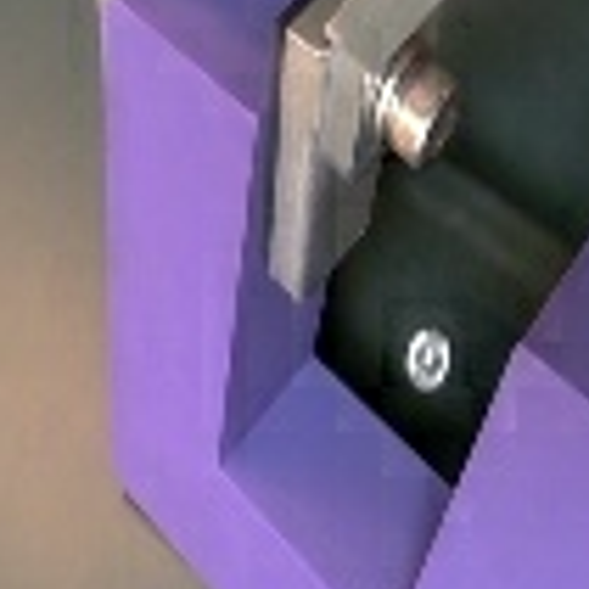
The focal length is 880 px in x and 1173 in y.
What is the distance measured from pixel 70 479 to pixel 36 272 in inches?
1.86

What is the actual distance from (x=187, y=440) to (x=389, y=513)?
0.040 m

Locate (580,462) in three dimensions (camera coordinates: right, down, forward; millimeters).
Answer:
(34, 15, 108)

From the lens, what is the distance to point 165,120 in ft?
0.442

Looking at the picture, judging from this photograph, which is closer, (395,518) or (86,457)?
(395,518)

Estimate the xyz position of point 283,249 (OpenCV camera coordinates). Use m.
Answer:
(-0.002, -0.005, 0.139)

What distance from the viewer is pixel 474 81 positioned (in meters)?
0.211

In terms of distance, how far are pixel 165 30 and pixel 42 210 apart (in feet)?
0.442

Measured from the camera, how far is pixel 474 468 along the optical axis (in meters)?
0.122

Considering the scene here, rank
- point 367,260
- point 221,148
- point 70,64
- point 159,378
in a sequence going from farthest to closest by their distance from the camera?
point 70,64, point 367,260, point 159,378, point 221,148

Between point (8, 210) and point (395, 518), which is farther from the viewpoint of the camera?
point (8, 210)

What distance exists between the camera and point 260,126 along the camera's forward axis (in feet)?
0.406

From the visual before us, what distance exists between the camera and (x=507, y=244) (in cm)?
16.3

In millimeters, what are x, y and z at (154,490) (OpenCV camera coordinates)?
(-31, 32, 189)

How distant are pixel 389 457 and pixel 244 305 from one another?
0.151 feet

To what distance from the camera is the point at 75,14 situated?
0.244 m

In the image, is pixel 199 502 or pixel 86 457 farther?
pixel 86 457

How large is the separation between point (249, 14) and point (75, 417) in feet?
0.472

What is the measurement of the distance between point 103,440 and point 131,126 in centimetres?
11.8

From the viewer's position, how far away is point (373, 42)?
0.111 m

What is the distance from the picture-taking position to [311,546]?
165 millimetres

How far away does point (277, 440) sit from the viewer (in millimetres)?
175

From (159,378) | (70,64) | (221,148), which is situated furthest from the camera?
(70,64)
